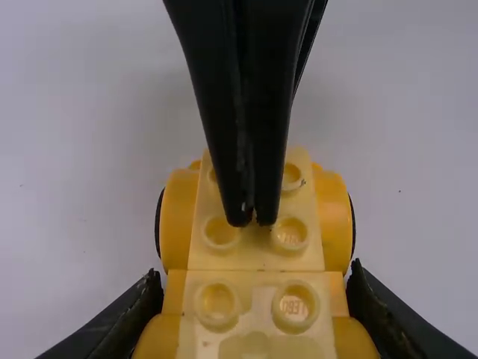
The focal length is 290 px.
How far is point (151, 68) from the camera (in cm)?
17.3
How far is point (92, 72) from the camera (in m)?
0.171
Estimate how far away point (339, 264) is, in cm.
8.2
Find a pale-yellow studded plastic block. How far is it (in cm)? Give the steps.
Position in the image: (240, 314)
Endpoints: (181, 314), (330, 314)
Size in pixels = 330 - 181 = 149 px
Real size ≈ 3.1 cm
Distance from the camera = focal length × real size / size in pixels = 290 × 3.1 / 149 = 6.0 cm
